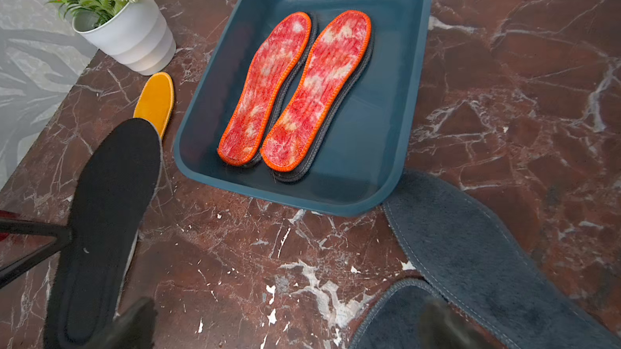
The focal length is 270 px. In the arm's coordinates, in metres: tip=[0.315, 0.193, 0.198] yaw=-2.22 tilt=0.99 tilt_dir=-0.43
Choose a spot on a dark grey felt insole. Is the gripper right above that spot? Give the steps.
Dark grey felt insole: pixel (387, 338)
Where the gripper would land: (349, 311)
Offset right in the picture ≈ 0.032 m
Offset up in the picture ≈ -0.019 m
Picture right, in the arm's axes = (cos(yaw), sin(yaw)) = (cos(-2.22), sin(-2.22)) = (-0.605, -0.797)
Picture up, in the arm's axes = (-sin(yaw), cos(yaw)) = (0.797, -0.605)
Move = offset right × picture right + offset up × picture up = 0.032 × (-0.605, -0.797) + (-0.019) × (0.797, -0.605) = (-0.035, -0.014) m
Goal = tip + move = (0.315, 0.193) + (-0.035, -0.014) = (0.280, 0.179) m
Length of the move = √((-0.035)² + (-0.014)²) = 0.038 m
Lined up (within 0.02 m)? 0.038 ≥ 0.02, so no
